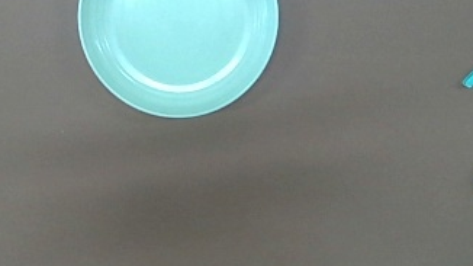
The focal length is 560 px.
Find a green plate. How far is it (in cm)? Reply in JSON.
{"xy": [179, 3], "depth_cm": 56.7}
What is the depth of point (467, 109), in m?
0.581
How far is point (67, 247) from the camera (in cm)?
61.5
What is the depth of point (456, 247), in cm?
60.2
